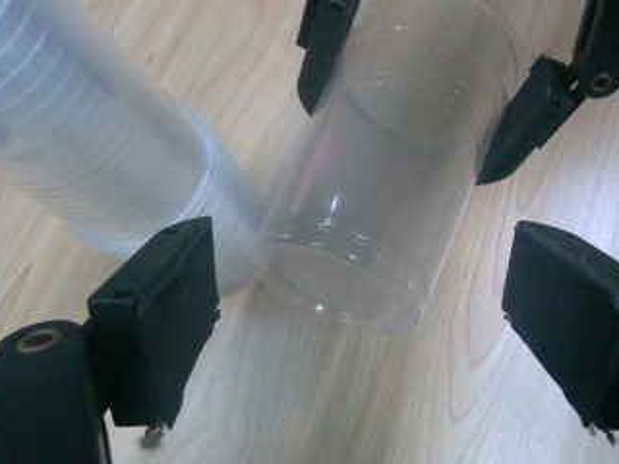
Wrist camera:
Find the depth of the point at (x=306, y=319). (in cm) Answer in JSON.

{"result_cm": 23.1}

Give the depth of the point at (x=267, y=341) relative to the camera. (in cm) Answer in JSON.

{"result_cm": 23.2}

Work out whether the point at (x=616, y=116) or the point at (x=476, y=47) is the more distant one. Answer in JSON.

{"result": "point at (x=616, y=116)"}

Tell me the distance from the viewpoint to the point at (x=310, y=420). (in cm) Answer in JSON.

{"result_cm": 21.3}

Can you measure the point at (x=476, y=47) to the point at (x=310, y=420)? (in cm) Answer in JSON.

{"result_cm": 18.3}

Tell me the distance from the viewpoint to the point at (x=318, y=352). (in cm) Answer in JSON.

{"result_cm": 22.4}

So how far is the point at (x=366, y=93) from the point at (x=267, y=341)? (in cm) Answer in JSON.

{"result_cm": 15.4}

